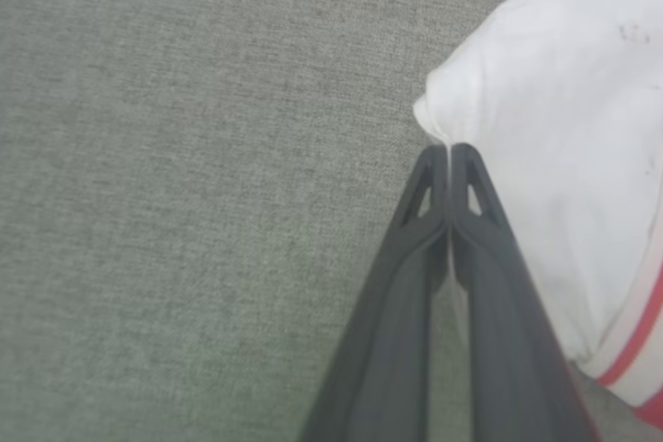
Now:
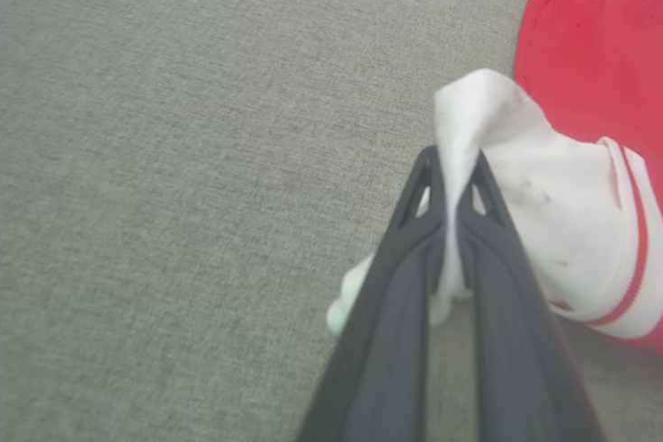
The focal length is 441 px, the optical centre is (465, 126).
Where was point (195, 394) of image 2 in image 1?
[263, 321]
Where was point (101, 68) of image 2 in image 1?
out of view
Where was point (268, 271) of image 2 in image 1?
[316, 186]
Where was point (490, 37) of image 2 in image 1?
out of view
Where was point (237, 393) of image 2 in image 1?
[306, 317]
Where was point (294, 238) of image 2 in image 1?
[339, 146]
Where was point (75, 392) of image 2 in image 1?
[142, 329]
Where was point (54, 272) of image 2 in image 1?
[89, 208]
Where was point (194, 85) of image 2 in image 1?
out of view
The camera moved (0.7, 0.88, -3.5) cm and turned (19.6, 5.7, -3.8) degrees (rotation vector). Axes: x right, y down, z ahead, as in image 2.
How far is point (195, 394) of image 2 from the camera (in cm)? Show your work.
In image 1: (263, 321)
Lens distortion: too large to triangulate
Depth by eye ≈ 12.8 cm
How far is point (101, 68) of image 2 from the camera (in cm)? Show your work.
In image 1: out of view, so can't triangulate
Depth by eye ≈ 18.9 cm
